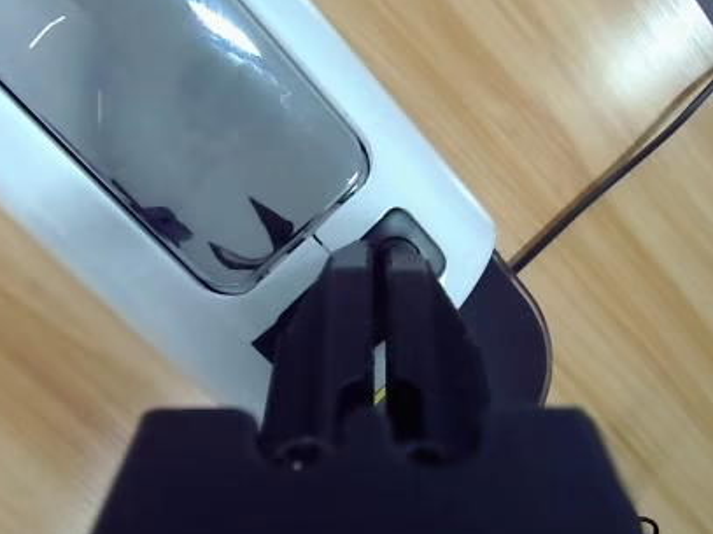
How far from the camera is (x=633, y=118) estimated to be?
0.391m

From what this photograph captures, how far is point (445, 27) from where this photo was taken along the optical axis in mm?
359

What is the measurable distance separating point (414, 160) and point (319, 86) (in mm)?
29

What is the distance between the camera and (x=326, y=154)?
0.125m

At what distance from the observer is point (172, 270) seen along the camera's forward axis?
0.121 meters

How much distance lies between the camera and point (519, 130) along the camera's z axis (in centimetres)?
37.2

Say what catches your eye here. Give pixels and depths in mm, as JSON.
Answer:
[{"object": "small recessed button", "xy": [409, 233], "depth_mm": 127}]

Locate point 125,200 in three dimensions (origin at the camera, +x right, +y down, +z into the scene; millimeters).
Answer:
(-52, -15, 118)

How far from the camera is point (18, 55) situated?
4.46 inches

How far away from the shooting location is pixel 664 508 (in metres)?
0.406

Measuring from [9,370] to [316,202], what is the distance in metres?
0.278

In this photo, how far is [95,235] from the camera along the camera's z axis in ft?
0.395

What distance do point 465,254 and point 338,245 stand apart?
0.113 ft

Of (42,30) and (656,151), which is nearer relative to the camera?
(42,30)

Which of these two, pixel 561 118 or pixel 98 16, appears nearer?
pixel 98 16

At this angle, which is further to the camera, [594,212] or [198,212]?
[594,212]

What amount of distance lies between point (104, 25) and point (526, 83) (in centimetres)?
32.0

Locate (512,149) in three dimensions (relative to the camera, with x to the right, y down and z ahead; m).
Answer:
(0.111, -0.083, 0.371)
